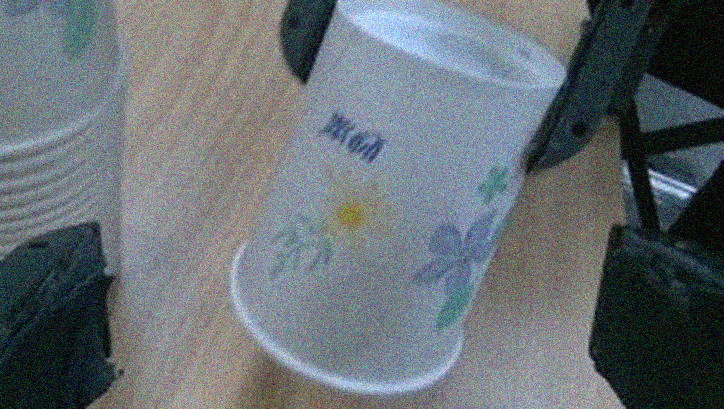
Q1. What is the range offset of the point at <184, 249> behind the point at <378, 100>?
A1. 11.5 centimetres more distance.

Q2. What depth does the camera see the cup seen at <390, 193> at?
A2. Maybe 13.2 centimetres.

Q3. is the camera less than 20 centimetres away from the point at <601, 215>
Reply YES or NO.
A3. NO

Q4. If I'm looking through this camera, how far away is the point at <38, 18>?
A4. Maybe 11.9 centimetres.

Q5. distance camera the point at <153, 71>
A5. Around 29.6 centimetres.

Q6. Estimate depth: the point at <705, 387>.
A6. Close to 7.3 centimetres.

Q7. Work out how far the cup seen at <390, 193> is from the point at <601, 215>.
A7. Close to 23.9 centimetres.

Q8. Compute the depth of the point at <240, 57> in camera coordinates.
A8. It's 32.3 centimetres away.

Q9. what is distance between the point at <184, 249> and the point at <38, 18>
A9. About 13.4 centimetres, straight-line.

